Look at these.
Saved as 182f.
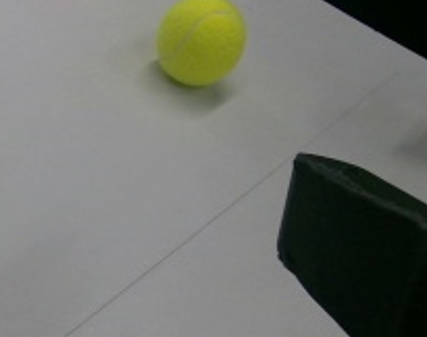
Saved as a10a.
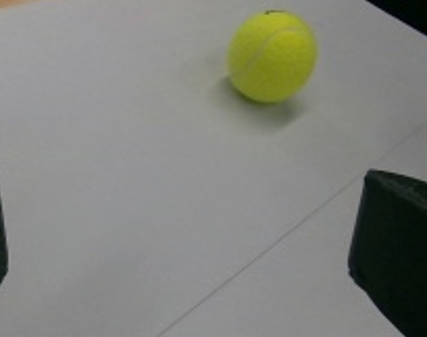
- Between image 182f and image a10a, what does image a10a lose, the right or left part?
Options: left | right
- right
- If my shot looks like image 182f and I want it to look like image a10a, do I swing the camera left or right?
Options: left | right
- left
